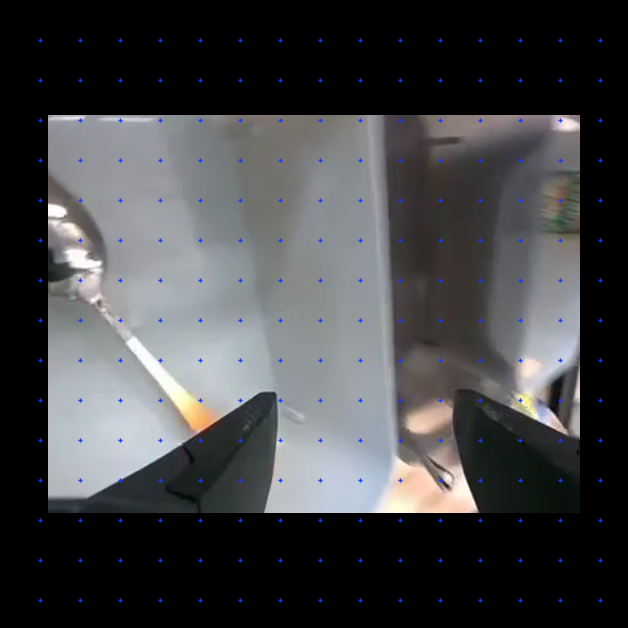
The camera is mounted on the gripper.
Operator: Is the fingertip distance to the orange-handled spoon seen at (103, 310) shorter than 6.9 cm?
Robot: no
